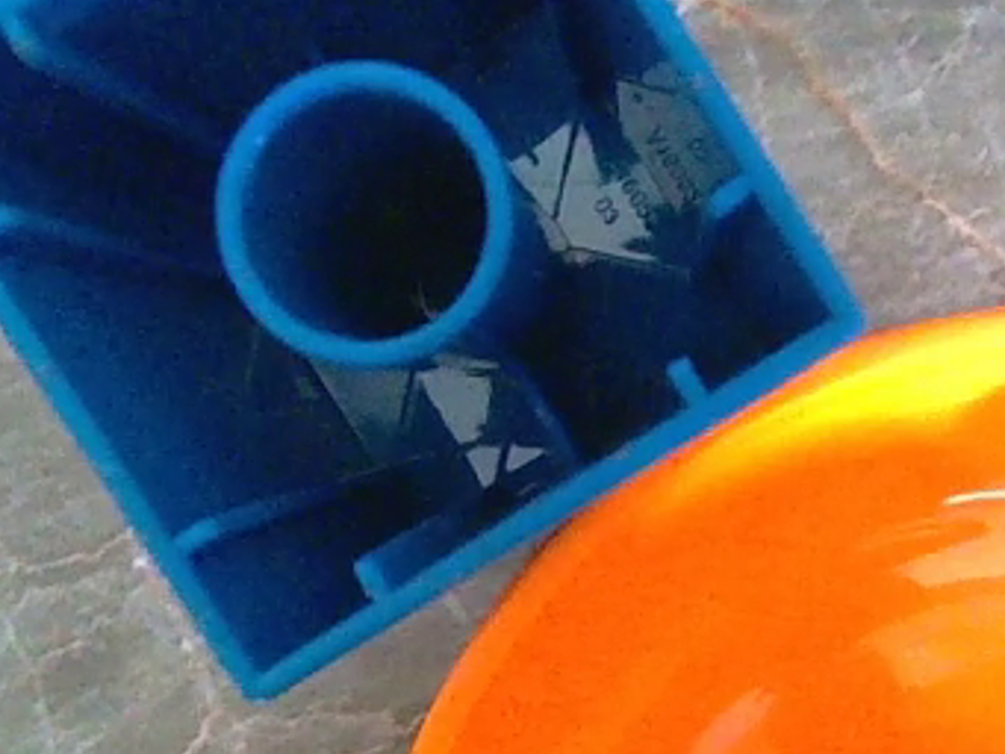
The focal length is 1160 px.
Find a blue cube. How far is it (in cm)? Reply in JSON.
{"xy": [346, 181], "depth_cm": 6.3}
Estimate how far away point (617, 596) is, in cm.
7.7
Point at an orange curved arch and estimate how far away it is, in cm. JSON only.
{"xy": [935, 596], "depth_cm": 8.0}
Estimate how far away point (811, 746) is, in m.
0.08
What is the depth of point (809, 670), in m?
0.08
